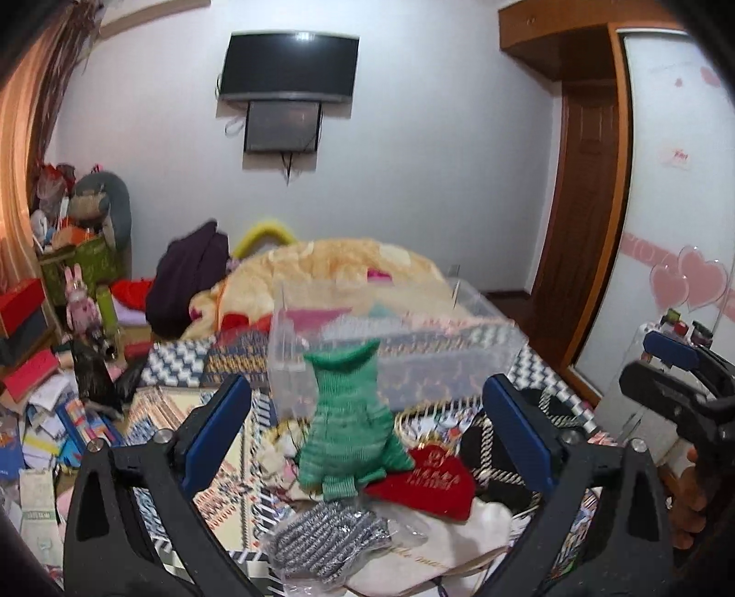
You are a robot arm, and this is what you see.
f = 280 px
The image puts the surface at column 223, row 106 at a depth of 113.9 centimeters.
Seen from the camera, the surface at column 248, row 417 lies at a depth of 23.9 centimeters.
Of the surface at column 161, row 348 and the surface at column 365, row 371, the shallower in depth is the surface at column 365, row 371.
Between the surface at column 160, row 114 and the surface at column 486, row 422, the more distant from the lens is the surface at column 160, row 114.
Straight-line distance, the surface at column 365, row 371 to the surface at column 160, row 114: 180.5 centimeters.
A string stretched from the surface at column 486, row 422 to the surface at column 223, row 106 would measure 173.4 centimeters.
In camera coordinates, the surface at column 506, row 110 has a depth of 155.5 centimeters.
